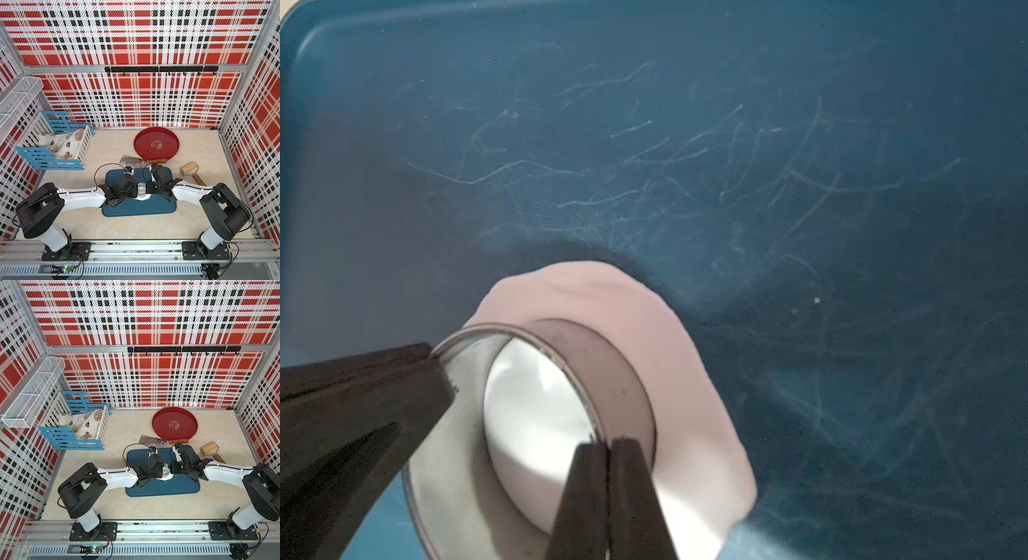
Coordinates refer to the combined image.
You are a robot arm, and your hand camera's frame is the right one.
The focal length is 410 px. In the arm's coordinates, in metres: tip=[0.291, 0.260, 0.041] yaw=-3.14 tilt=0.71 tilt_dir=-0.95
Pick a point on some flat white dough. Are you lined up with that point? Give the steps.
Flat white dough: at (687, 387)
Where the gripper would land, going straight down: (635, 445)
Gap right in the picture ≈ 0.012 m
Gap up in the picture ≈ 0.015 m
Picture right, in the arm's axes = (cos(yaw), sin(yaw)) = (cos(-3.14), sin(-3.14)) = (-1.000, -0.002)
Picture up, in the arm's axes = (-sin(yaw), cos(yaw)) = (0.002, -1.000)
Move = gap right × picture right + gap up × picture up = 0.012 × (-1.000, -0.002) + 0.015 × (0.002, -1.000) = (-0.012, -0.015) m
Target = tip + move = (0.291, 0.260) + (-0.012, -0.015) = (0.279, 0.245) m
Length of the move = √((-0.012)² + (-0.015)²) = 0.019 m
Lined up (within 0.02 m)? 0.019 < 0.02, so yes
